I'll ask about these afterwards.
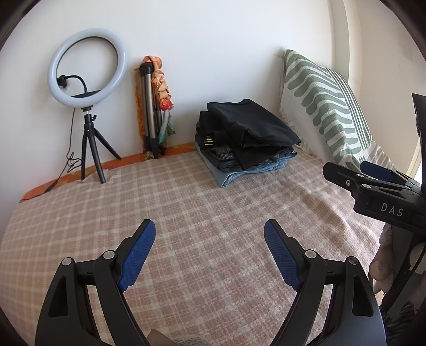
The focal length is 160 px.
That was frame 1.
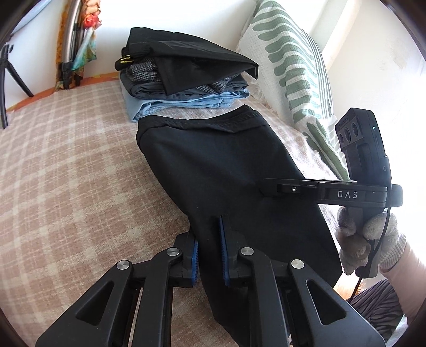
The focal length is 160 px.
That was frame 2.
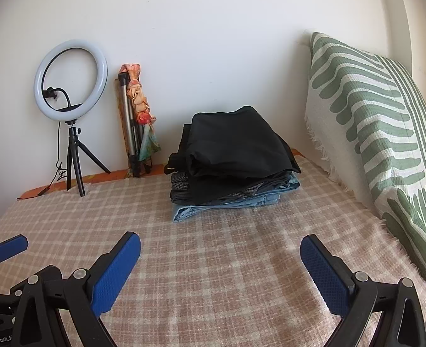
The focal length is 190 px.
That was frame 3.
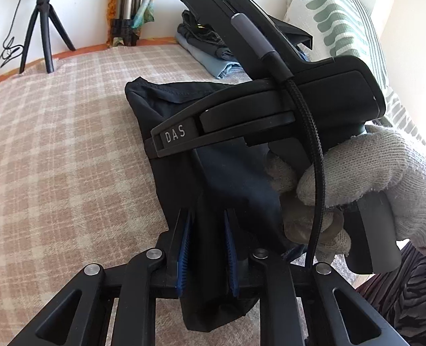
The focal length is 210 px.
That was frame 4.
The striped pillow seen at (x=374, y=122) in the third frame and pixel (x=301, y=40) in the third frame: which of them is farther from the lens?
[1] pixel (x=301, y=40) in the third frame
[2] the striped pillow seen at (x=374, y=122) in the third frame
[1]
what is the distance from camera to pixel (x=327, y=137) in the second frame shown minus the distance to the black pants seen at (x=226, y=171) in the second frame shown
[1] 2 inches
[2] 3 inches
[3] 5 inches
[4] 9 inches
[4]
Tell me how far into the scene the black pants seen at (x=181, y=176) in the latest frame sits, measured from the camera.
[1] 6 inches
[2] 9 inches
[1]
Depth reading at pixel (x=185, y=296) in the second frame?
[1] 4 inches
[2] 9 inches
[1]
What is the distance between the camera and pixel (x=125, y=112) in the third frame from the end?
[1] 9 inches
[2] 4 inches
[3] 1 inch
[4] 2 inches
[1]
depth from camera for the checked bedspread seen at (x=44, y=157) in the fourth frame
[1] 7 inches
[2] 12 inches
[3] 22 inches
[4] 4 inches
[1]
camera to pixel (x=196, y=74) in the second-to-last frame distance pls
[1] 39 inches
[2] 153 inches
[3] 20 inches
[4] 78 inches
[3]
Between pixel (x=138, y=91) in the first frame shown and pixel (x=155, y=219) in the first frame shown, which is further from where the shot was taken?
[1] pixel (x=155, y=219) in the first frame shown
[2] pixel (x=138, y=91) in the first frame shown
[2]
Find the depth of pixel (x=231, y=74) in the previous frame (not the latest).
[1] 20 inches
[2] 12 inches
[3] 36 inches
[1]
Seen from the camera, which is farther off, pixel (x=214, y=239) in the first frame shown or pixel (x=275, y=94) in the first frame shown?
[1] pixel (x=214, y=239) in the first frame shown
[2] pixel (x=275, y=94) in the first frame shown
[2]
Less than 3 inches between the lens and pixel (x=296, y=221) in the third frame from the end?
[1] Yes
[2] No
[2]
